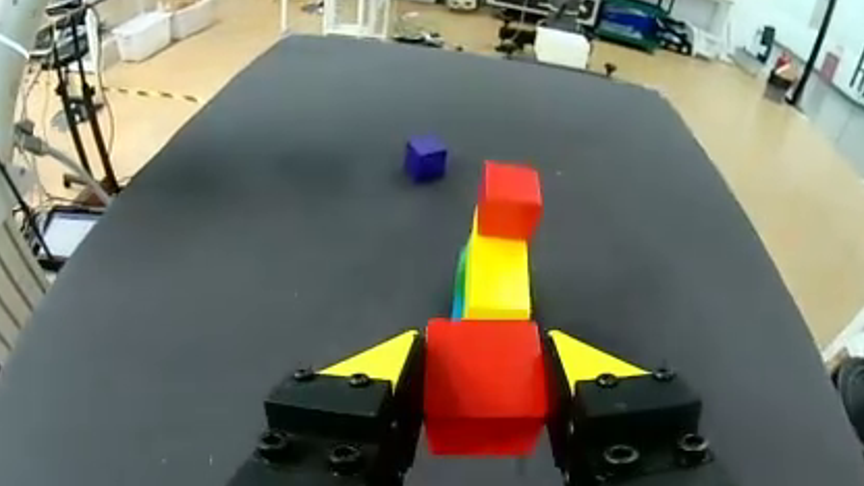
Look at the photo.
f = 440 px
<question>Confirm or deny: the red cube at (x=511, y=187) is wider than 60 mm. Return JSON.</question>
<answer>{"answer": false}</answer>
<question>what depth is the red cube at (x=511, y=187) at
Give it in mm. No need to be exact. Return JSON.</question>
<answer>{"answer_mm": 236}</answer>
